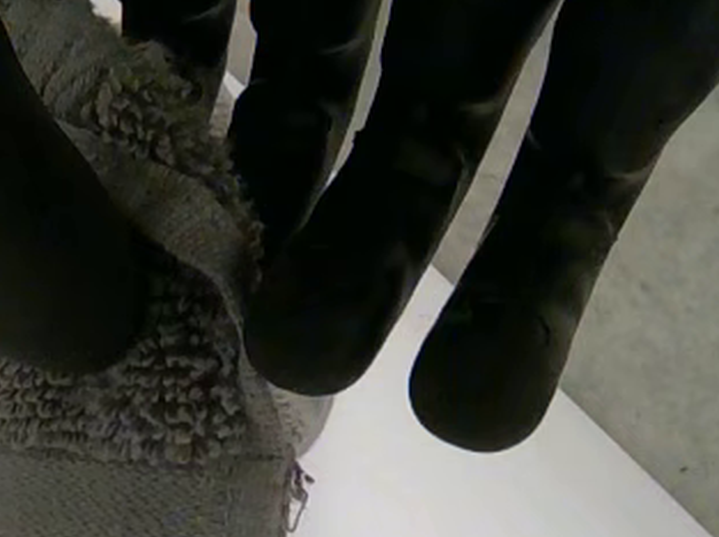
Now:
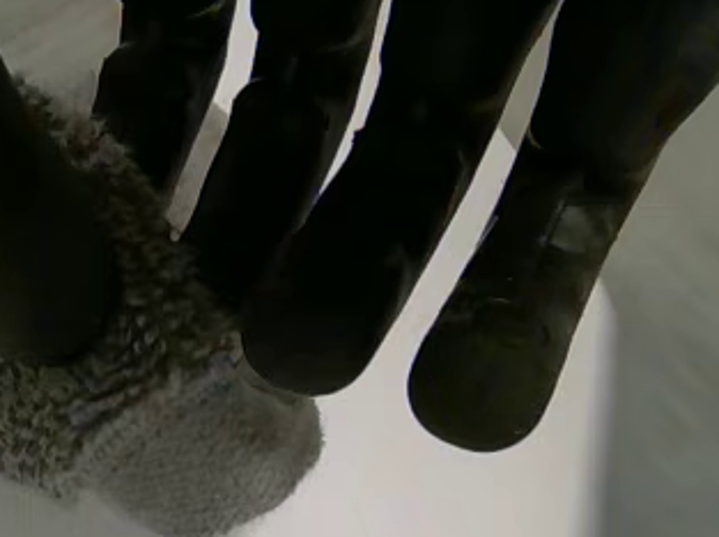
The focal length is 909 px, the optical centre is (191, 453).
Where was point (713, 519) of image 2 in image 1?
out of view
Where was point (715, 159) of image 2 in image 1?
out of view
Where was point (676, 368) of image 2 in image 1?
out of view
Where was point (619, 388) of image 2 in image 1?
out of view
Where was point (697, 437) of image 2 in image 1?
out of view
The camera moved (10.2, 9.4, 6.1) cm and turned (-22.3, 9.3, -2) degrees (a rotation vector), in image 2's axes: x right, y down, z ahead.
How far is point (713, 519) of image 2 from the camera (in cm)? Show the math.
In image 1: out of view, so can't triangulate
Depth ≈ 65.3 cm
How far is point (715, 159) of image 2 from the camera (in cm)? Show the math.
In image 1: out of view, so can't triangulate
Depth ≈ 54.1 cm
